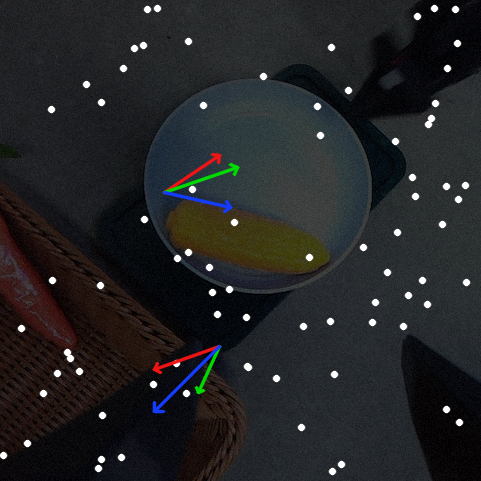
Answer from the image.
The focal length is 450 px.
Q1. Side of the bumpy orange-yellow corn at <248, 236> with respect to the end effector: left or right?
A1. left

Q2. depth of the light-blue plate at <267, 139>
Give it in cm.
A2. 44.9 cm

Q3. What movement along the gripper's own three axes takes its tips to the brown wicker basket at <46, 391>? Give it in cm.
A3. 20.1 cm left; 16.3 cm down; 18.7 cm forward

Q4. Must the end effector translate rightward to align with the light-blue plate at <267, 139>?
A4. no

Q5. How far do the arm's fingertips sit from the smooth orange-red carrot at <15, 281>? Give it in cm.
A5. 30.3 cm

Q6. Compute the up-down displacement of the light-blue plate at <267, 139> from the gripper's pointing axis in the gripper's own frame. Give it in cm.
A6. 0.8 cm up

